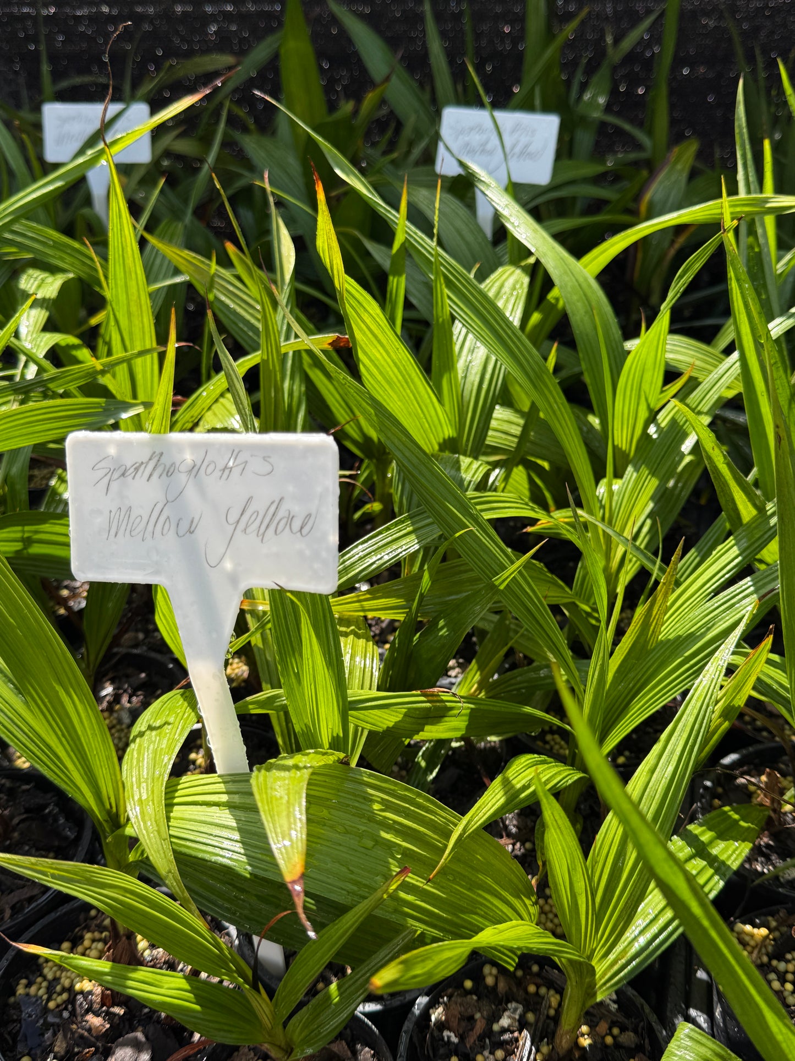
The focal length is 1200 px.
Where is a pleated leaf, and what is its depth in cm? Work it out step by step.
Location: (182, 999)
Opposite edges: (19, 943), (282, 1034)
Apparent size = sqrt((282 - 19)^2 + (1034 - 943)^2) = 278 px
Physical size ≈ 9.0 cm
Depth = focal length * physical size / apparent size = 1200 * 9.0 / 278 = 38.8 cm
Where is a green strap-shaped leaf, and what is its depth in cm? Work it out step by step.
Location: (460, 518)
Opposite edges: (295, 320), (577, 683)
Apparent size = sqrt((577 - 295)^2 + (683 - 320)^2) = 460 px
Physical size ≈ 17.0 cm
Depth = focal length * physical size / apparent size = 1200 * 17.0 / 460 = 44.3 cm
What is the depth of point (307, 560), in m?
0.386
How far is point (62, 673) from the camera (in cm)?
42.5
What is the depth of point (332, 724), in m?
0.426
